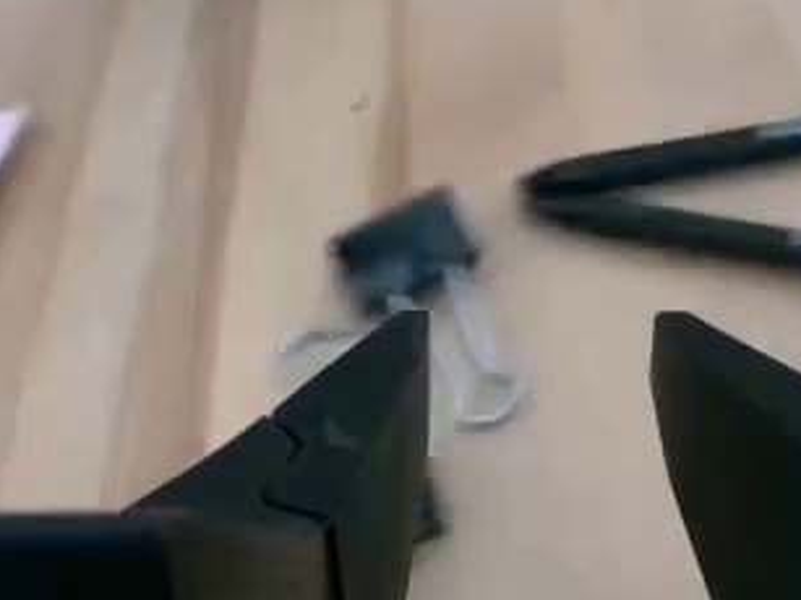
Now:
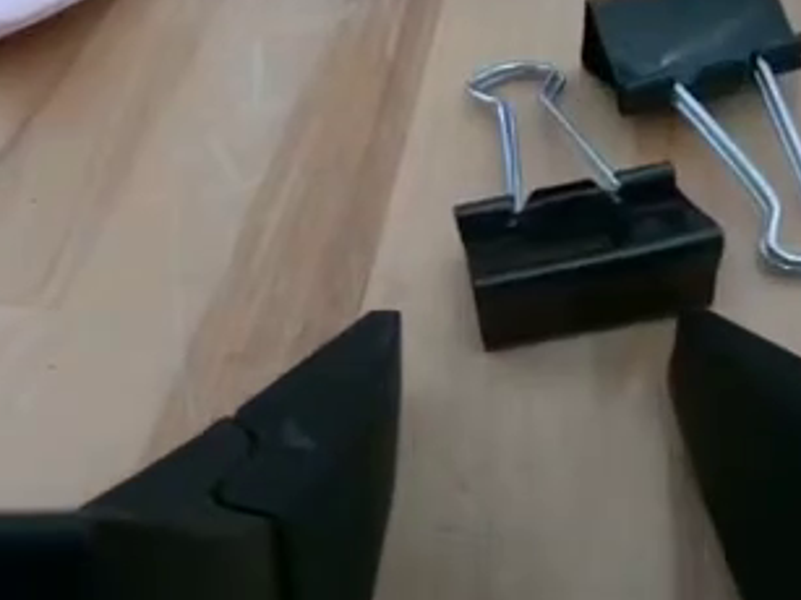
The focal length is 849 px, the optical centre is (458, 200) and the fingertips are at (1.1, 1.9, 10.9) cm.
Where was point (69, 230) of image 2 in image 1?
out of view
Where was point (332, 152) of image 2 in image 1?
[163, 387]
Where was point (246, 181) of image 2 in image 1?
[105, 412]
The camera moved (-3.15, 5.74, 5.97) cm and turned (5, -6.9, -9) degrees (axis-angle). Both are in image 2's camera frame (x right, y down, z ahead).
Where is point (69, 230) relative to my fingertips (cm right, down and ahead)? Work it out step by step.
Same point in image 1: out of view, so can't triangulate
Depth ≈ 13.7 cm
Right of the camera = (x − centre x) × depth ÷ focal length = (69 − 458) × 13.7 ÷ 849 = -6.3 cm
Down from the camera = (y − centre y) × depth ÷ focal length = (230 − 200) × 13.7 ÷ 849 = 0.5 cm
From the fingertips = (right, down, depth) − fingertips = (-6.3, 0.5, 13.7) − (1.1, 1.9, 10.9) = (-7.4, -1.4, 2.8) cm
Would closing now pinch that exact spot? no
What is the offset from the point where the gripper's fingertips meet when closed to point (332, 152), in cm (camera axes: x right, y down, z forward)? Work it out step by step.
Same point in image 1: (163, 387)
Lens distortion: small
With the camera's turn undone = (163, 387) rotated by (-5, 6.9, 9) degrees = (238, 418)
Shift in y = 418 − 152 = 266 px
Pixels from centre = 418 − 200 = 218 px
Depth = (focal length × move down − pixels from centre × move ahead) ÷ shift = (849 × 5.74 − 218 × 5.97) ÷ 266 = (4873.26 − 1301.46) ÷ 266 = 3571.8 ÷ 266 = 13.4 cm
Right of the camera = (x − centre x) × depth ÷ focal length = (332 − 458) × 13.4 ÷ 849 = -2.0 cm
Down from the camera = (y − centre y) × depth ÷ focal length = (152 − 200) × 13.4 ÷ 849 = -0.8 cm
From the fingertips = (right, down, depth) − fingertips = (-2.0, -0.8, 13.4) − (1.1, 1.9, 10.9) = (-3.1, -2.7, 2.5) cm
Would closing now pinch that exact spot? no
